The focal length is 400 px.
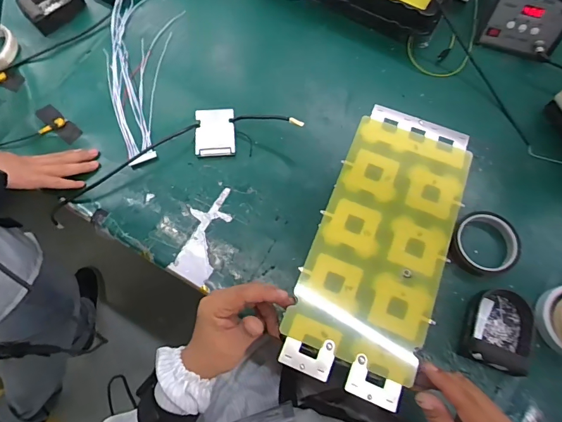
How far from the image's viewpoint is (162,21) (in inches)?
27.75

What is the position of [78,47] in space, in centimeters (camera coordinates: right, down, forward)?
(-34.8, -28.0, 68.4)

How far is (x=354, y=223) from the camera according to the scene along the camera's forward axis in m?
0.438

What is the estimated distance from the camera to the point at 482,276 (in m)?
0.554

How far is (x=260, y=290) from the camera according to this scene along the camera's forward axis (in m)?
0.403

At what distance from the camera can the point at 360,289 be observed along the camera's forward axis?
1.357 ft

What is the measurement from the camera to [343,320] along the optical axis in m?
0.401

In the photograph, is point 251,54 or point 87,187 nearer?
point 87,187

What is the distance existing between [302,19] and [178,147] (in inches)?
13.89

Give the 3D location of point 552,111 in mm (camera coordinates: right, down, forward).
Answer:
(429, -156, 628)

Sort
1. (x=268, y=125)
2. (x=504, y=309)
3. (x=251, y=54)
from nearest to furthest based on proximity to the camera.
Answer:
(x=504, y=309) → (x=268, y=125) → (x=251, y=54)

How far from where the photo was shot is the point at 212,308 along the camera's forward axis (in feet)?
1.339

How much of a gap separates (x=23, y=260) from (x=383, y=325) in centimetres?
59.6

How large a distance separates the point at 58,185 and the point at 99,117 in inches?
5.21

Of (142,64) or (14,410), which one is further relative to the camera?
(14,410)

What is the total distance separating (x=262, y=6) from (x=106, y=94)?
355 mm

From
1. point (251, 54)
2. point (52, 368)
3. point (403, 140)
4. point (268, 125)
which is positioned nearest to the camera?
point (403, 140)

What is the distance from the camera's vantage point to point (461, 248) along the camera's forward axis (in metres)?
0.560

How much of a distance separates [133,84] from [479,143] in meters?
0.572

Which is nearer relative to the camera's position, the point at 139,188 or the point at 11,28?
the point at 139,188

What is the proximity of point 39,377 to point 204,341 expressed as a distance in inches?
28.95

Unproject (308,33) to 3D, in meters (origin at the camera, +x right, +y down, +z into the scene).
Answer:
(0.052, -0.333, 0.749)

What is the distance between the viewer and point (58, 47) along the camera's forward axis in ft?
2.261
